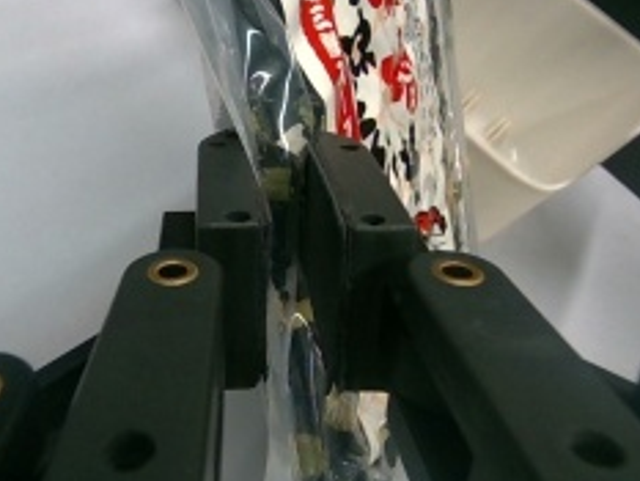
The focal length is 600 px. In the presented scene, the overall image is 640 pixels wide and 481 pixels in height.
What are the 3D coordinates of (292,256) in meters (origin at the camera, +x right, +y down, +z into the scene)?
(-0.006, 0.003, 0.117)

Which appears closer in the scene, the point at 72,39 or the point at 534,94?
the point at 72,39

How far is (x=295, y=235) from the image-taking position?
0.118 meters

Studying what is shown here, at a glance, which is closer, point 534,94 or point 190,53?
point 190,53

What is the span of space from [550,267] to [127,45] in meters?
0.248

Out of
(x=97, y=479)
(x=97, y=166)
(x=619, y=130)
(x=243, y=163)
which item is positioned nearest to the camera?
(x=97, y=479)

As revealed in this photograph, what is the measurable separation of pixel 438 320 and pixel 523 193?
20.9cm

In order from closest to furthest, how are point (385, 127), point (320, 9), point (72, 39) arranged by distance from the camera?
point (320, 9) → point (385, 127) → point (72, 39)

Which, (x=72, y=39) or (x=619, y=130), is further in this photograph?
(x=619, y=130)

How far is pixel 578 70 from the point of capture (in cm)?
35.8

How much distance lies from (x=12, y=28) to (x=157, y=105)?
0.222ft

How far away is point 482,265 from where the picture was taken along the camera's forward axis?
0.278 ft

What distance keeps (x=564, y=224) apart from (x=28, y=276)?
315mm

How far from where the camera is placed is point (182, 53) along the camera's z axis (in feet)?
0.919

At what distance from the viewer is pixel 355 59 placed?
0.467ft

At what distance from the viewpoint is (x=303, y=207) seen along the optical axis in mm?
115

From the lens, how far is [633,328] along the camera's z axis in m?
0.346

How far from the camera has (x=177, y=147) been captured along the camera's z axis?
24.0 cm

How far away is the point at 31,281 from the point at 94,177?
0.051 meters

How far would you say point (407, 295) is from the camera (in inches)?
3.22

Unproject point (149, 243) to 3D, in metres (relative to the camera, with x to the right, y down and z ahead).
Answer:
(-0.060, 0.001, 0.204)

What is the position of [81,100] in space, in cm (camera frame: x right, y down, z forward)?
(-9.6, -5.6, 22.6)
